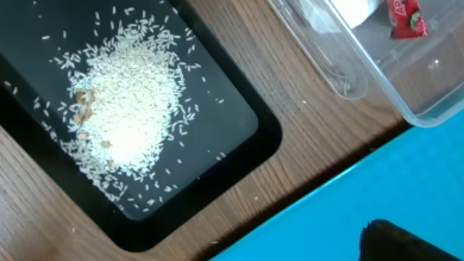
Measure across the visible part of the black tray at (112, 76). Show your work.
Real span ~ 20.6 cm
Edges: (26, 151), (191, 9)
Apparent span = sqrt((191 - 26)**2 + (151 - 9)**2) = 218 px
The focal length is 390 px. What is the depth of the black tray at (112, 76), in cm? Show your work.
Distance from the camera = focal length * real span / apparent span = 390 * 20.6 / 218 = 36.9 cm
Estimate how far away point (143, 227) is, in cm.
39.7
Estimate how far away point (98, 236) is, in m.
0.40
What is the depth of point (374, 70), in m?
0.28
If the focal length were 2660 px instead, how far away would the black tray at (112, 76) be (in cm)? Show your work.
Distance from the camera = focal length * real span / apparent span = 2660 * 20.6 / 218 = 251.4 cm
